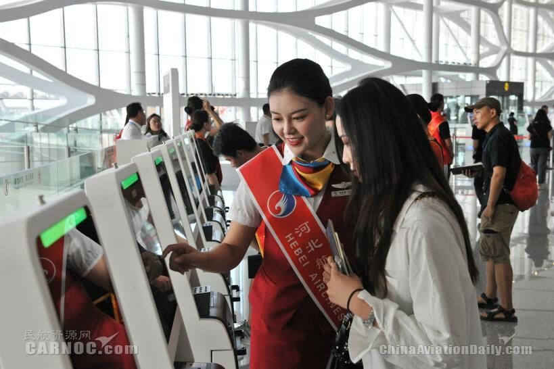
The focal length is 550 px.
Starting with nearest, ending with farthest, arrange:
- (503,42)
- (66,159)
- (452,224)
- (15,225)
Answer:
1. (15,225)
2. (452,224)
3. (66,159)
4. (503,42)

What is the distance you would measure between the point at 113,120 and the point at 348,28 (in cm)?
1401

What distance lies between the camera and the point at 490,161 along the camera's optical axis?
4074mm

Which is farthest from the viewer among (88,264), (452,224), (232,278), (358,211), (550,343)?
(232,278)

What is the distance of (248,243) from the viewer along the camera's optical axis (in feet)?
6.14

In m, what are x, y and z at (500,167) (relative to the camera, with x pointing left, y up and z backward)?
(-1.61, 0.12, -3.94)

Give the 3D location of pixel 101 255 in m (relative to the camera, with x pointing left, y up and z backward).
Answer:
(0.33, -0.13, -1.02)

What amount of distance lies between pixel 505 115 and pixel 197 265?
1889 centimetres

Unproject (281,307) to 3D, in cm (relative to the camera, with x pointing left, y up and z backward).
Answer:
(-2, -40, -175)

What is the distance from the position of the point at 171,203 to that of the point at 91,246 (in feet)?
2.93

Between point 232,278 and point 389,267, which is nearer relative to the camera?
point 389,267

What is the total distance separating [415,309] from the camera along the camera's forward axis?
1260mm

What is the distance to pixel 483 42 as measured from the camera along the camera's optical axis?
1462 inches

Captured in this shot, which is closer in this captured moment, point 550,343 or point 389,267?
point 389,267

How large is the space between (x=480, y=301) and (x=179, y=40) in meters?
19.8

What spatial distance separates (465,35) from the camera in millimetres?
36406

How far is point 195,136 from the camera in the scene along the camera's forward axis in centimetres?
576

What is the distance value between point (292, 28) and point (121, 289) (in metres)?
25.0

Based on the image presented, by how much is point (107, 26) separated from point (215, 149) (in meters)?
18.6

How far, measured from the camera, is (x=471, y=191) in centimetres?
1084

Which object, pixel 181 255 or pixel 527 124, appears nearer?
pixel 181 255

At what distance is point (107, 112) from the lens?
71.9 feet

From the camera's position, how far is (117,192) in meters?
1.08
